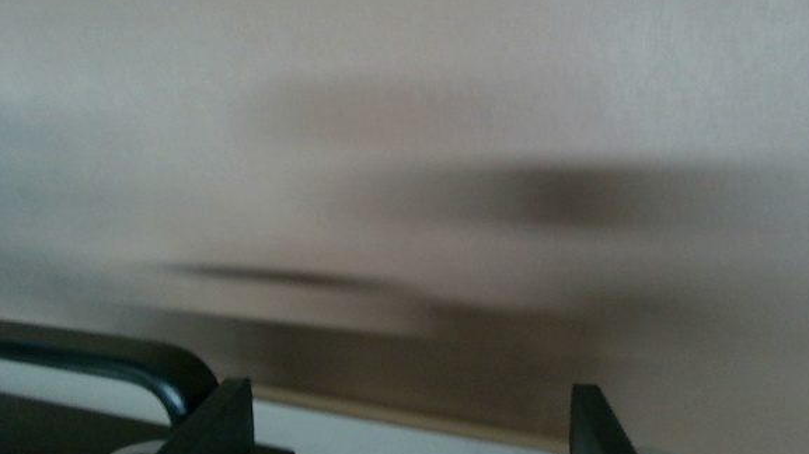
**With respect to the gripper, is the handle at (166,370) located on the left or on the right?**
left

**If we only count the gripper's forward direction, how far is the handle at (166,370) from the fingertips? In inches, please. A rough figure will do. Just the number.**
1

